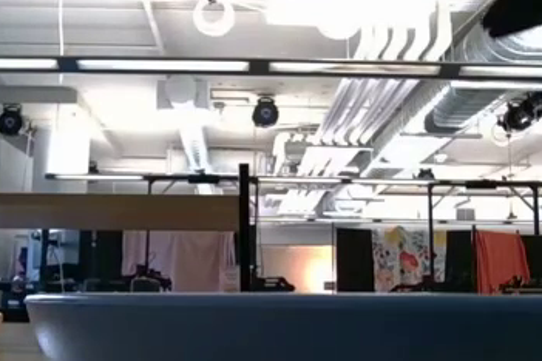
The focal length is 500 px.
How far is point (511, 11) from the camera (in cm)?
46.7
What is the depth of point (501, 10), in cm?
47.5
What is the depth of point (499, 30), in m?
0.511
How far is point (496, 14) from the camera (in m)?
0.479
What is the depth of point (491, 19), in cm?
48.3
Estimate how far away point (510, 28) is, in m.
0.505
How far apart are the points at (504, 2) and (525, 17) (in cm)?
4.4
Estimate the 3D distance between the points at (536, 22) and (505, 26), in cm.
2.7
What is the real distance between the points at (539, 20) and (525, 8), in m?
0.047
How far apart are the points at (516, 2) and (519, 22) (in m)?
0.045
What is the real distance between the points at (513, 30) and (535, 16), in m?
0.021
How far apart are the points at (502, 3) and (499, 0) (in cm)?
0.5
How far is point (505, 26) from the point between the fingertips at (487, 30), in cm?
2.0
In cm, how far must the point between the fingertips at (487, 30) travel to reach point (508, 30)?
2.2
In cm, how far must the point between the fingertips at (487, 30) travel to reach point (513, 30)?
2.5
